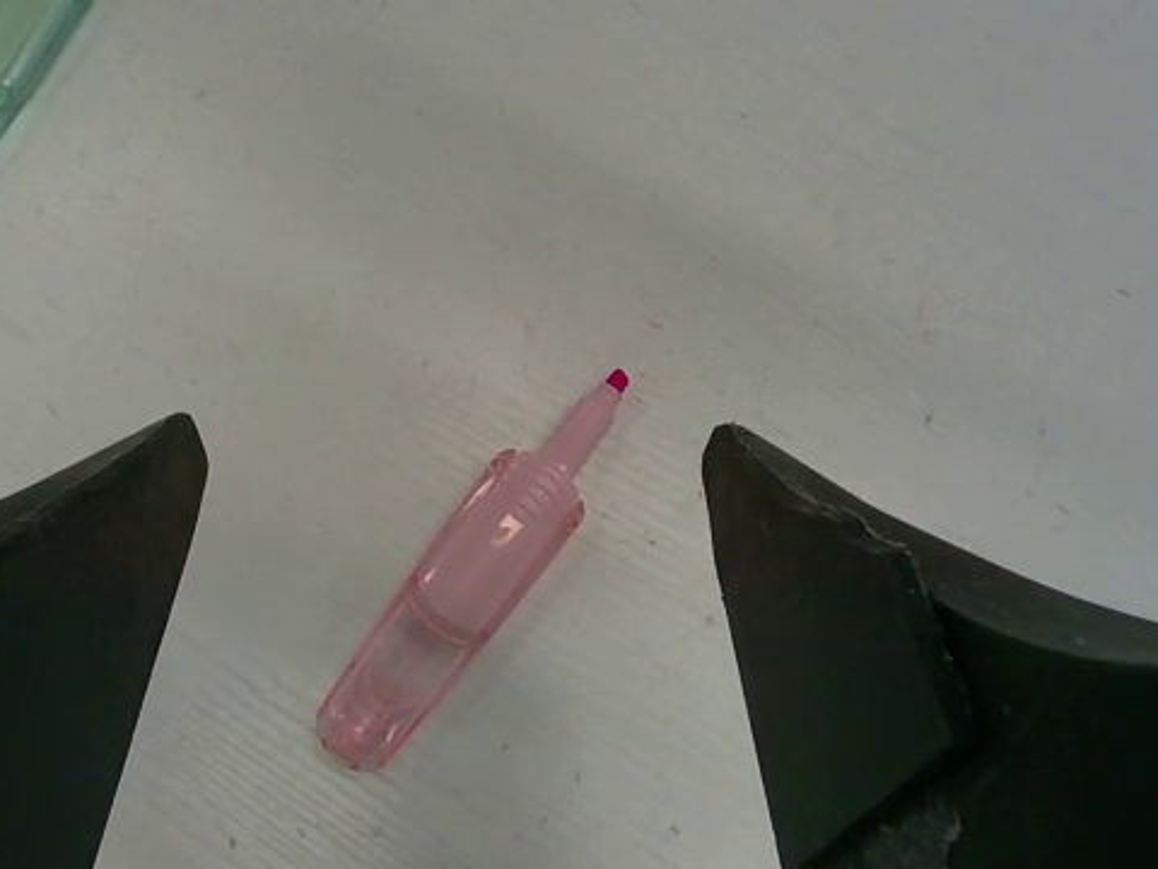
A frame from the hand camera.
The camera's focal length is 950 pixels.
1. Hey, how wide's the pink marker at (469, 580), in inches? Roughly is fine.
1 in
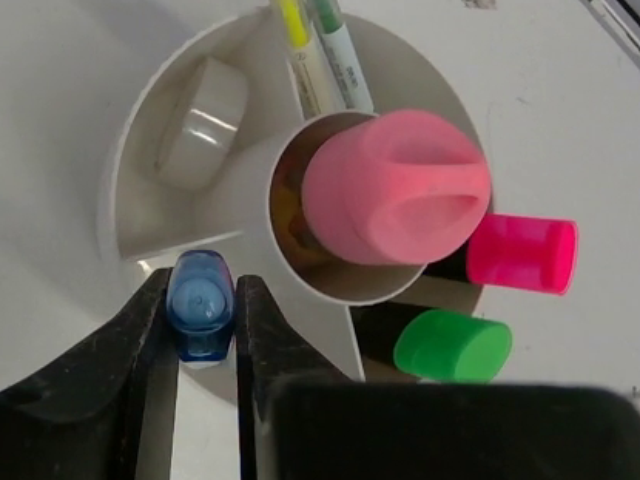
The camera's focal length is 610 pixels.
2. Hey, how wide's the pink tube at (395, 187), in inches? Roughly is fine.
2 in
